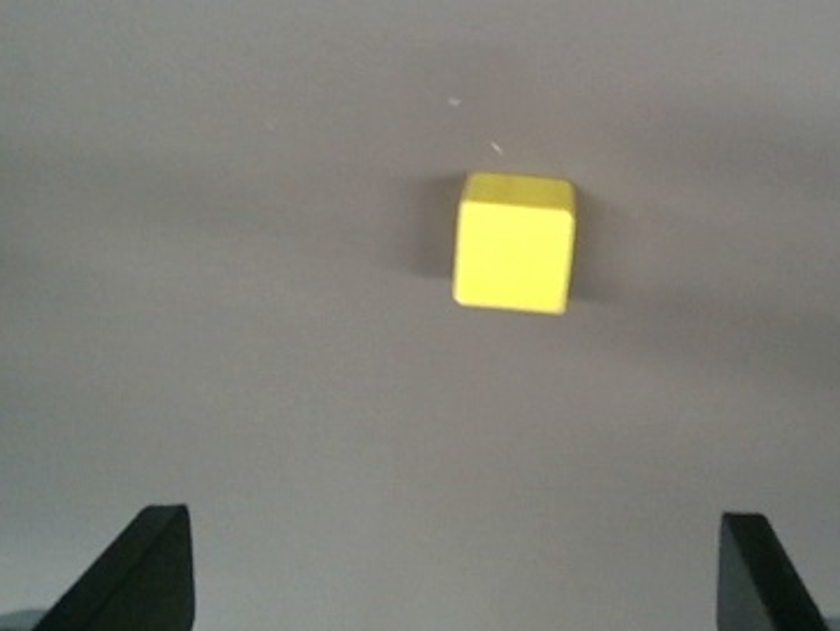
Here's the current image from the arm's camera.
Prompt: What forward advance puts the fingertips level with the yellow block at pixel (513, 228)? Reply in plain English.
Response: The along-axis distance from the fingertips to the yellow block at pixel (513, 228) works out to 235 millimeters.

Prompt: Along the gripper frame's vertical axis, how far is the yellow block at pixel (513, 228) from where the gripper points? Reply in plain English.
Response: In the tool frame, the vertical correction needed to align with the yellow block at pixel (513, 228) is 24 millimeters up.

